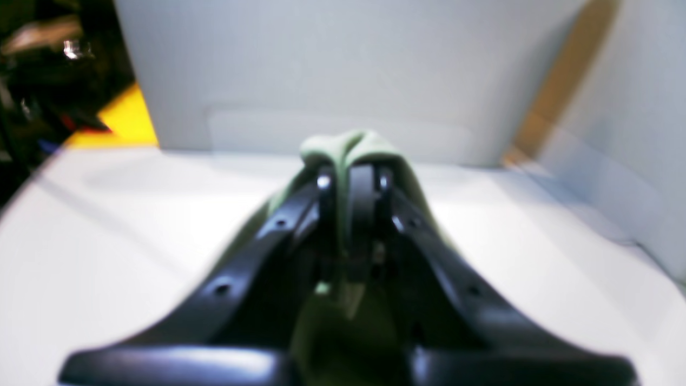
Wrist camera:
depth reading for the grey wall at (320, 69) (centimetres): 53.2
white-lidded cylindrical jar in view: No.
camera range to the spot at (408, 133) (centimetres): 63.2
